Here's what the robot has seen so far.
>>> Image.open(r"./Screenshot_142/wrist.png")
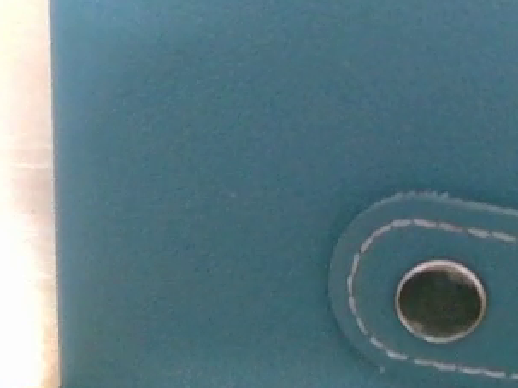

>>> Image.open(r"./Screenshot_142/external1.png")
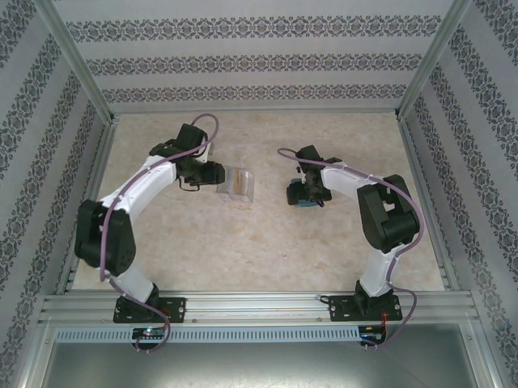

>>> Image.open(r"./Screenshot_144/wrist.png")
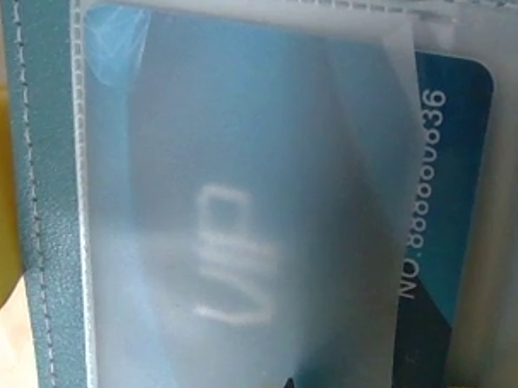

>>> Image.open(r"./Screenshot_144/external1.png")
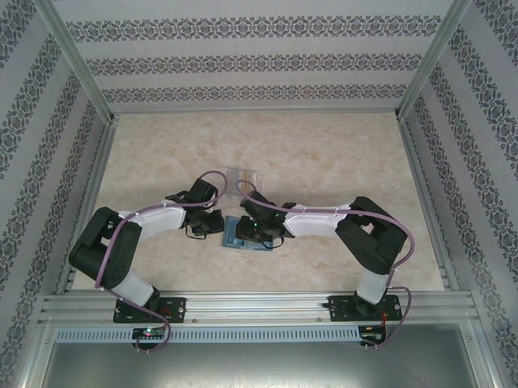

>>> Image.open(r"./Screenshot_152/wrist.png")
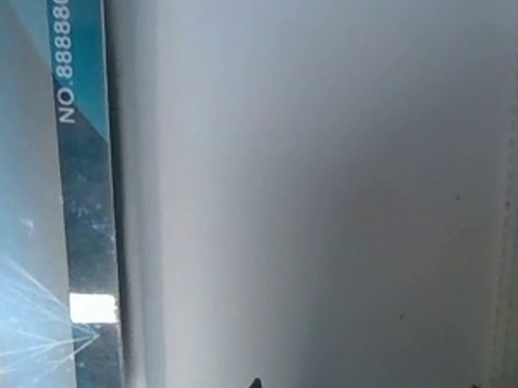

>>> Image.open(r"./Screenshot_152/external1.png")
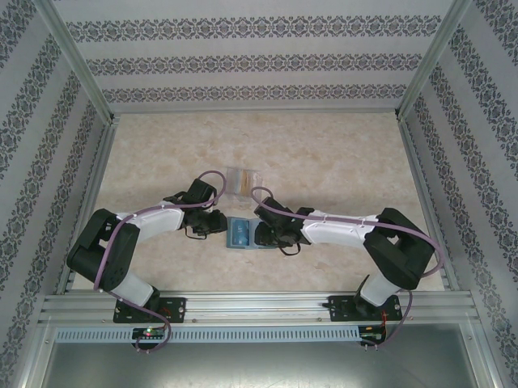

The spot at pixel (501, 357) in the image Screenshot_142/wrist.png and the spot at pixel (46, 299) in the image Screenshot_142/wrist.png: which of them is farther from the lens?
spot at pixel (46, 299) in the image Screenshot_142/wrist.png

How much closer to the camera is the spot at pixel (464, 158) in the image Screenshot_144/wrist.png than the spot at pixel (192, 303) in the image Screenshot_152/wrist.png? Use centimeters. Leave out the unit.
3.6

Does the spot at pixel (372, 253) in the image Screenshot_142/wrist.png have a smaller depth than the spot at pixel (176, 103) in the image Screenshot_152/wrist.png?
Yes

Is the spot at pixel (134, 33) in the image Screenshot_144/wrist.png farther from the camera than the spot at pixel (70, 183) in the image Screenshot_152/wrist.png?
No

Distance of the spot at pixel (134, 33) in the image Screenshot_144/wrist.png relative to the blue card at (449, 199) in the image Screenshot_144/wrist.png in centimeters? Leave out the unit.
4.5

